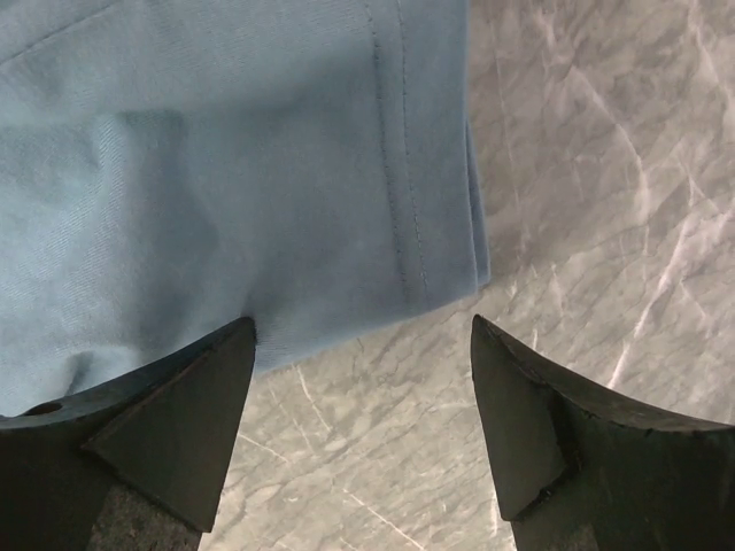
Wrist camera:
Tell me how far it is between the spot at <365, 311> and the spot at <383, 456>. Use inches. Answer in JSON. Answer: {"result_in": 3.0}
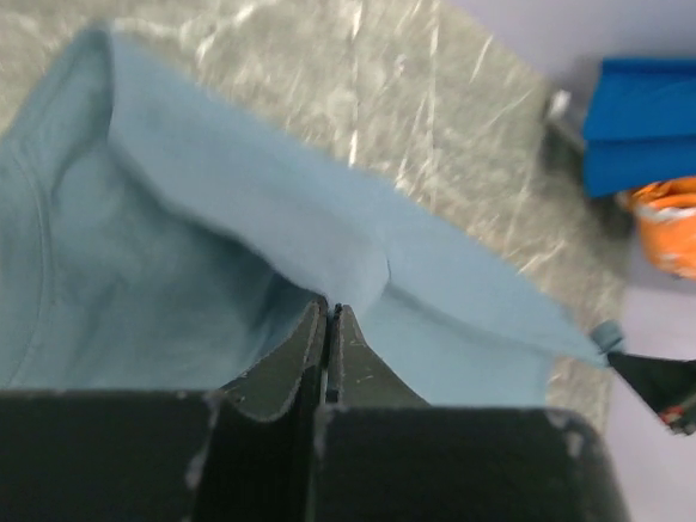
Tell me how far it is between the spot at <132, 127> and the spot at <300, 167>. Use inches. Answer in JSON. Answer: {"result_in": 4.9}
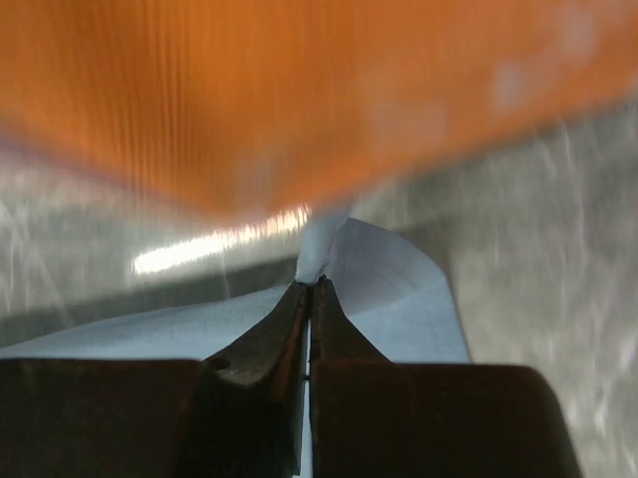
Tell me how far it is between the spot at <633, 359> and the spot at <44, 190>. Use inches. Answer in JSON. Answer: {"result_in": 15.9}
